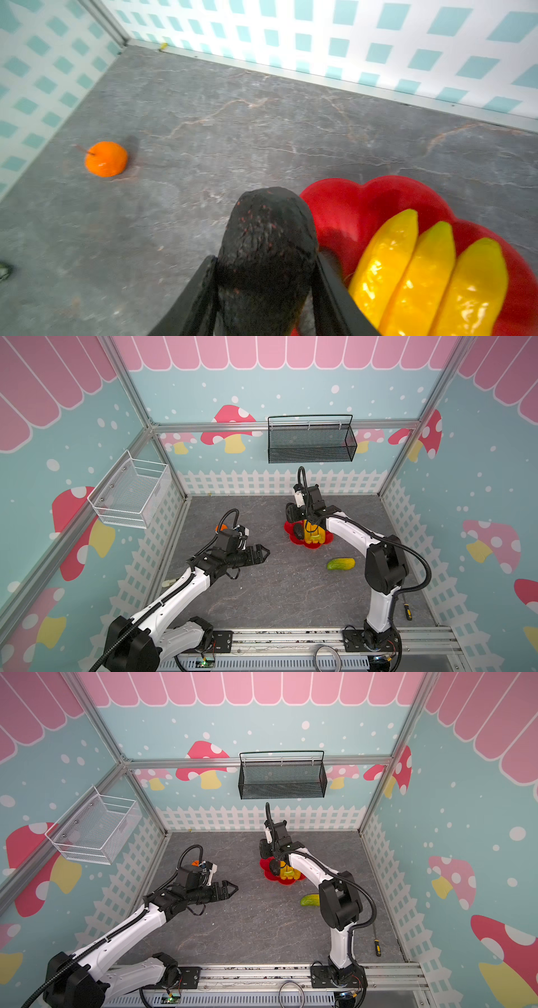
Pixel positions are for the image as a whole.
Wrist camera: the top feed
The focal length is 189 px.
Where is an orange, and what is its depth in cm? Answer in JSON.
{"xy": [106, 159], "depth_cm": 32.1}
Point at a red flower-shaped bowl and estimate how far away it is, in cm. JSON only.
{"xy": [364, 197], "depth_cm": 21.7}
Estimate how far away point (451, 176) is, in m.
0.244
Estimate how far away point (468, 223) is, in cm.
18.4
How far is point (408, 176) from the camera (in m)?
0.253
